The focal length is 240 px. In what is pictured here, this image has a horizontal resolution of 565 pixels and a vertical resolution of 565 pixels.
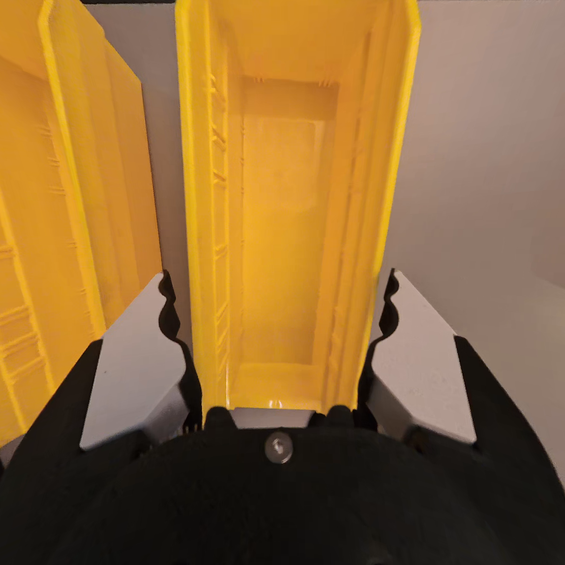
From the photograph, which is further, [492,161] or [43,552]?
[492,161]

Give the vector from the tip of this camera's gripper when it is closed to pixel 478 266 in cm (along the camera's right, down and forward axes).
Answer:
(19.7, -0.3, 8.4)

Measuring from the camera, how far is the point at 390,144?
11.8cm

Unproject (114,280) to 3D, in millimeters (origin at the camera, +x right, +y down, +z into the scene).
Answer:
(-106, -1, 150)

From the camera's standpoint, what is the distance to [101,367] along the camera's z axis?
0.072 metres

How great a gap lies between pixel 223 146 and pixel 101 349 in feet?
0.448

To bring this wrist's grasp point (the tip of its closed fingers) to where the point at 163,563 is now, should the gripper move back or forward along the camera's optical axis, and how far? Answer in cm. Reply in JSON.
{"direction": "back", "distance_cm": 11.6}

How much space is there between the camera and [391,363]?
0.073 meters

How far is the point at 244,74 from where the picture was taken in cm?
18.3

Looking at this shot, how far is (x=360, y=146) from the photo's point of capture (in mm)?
151

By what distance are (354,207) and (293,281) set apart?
10.0 centimetres

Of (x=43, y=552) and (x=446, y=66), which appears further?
(x=446, y=66)

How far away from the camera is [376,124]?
0.131 metres

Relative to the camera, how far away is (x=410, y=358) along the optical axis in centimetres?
7.4

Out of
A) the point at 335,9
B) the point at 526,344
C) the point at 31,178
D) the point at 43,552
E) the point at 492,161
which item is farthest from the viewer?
the point at 526,344

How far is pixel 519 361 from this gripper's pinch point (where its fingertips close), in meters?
0.309

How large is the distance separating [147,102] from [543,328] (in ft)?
1.458

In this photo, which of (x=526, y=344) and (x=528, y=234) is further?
(x=526, y=344)

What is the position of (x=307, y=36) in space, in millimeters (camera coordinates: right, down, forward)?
(16, -152, 146)

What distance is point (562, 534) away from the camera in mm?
42

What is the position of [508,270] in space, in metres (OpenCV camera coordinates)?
(0.227, -0.012, 0.238)

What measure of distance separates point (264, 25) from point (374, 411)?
20.6cm

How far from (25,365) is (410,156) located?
0.362 m

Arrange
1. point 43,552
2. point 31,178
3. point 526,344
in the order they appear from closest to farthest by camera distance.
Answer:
point 43,552, point 31,178, point 526,344

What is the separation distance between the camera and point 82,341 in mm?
235

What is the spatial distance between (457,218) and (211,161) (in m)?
0.224

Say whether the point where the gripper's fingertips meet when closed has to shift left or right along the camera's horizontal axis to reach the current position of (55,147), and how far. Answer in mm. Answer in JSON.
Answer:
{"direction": "left", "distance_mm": 191}
